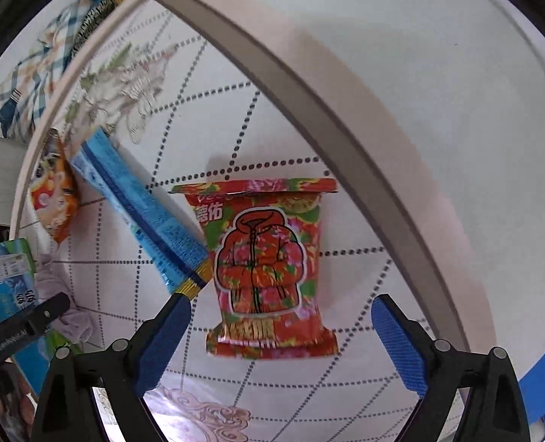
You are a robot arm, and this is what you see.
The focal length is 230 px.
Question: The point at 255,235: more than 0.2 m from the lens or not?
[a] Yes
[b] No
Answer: b

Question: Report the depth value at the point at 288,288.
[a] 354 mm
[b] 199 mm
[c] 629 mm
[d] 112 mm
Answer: d

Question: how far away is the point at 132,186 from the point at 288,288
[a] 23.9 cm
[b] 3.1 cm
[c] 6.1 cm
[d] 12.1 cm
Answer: d

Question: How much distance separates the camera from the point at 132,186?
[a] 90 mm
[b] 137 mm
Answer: b

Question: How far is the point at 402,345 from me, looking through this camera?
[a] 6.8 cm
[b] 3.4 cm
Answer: a

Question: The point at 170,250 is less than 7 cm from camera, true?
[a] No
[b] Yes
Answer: a

